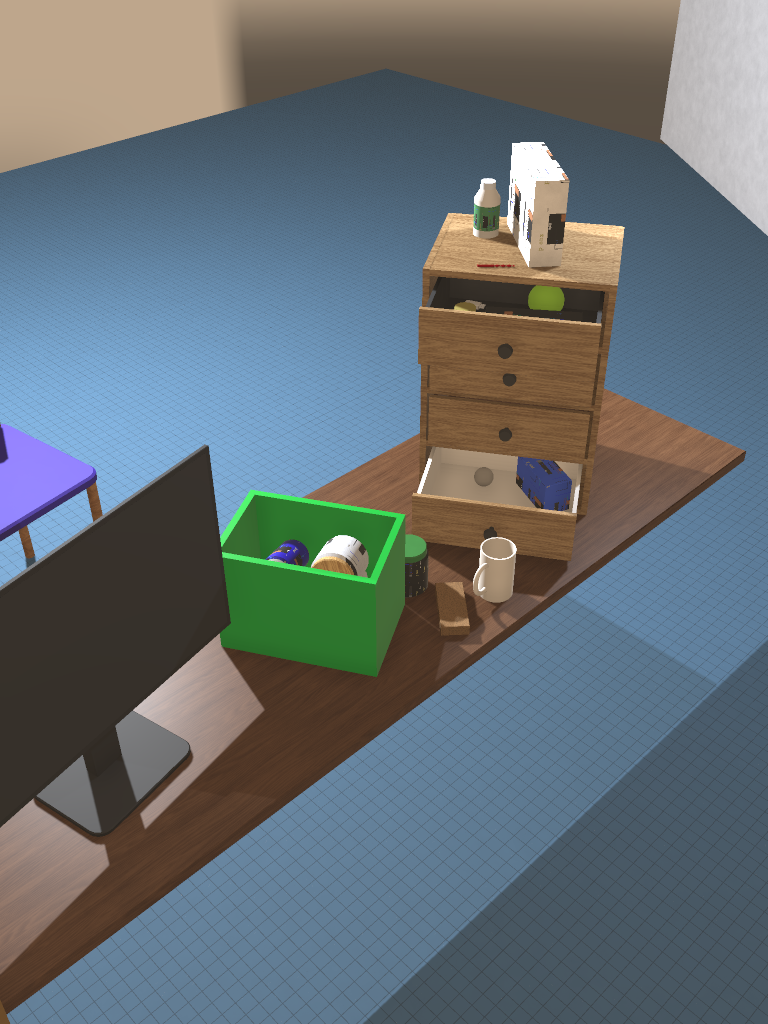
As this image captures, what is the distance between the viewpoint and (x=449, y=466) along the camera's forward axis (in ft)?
7.934

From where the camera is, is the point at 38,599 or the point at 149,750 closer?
the point at 38,599

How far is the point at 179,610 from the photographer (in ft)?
5.740

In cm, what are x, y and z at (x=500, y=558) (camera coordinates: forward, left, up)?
(209.1, -22.8, -9.1)

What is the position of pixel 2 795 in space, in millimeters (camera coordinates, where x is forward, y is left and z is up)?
(1533, 548, -407)

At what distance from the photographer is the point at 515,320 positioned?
1.909m

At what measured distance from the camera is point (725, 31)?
5344 mm

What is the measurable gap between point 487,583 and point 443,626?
0.436 feet

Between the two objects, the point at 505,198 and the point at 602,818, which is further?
the point at 505,198

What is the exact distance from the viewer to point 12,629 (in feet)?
4.716

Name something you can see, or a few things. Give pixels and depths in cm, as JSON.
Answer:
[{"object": "ball", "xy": [483, 476], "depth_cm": 232.7}, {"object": "box", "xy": [544, 483], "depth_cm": 223.2}]

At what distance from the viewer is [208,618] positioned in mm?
1830

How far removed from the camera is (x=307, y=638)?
190.8cm

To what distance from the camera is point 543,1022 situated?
2.071 metres

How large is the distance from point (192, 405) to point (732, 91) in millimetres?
3304

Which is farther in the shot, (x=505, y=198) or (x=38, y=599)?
(x=505, y=198)

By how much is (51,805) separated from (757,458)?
2707 mm

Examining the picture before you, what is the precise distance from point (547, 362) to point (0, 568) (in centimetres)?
194.2
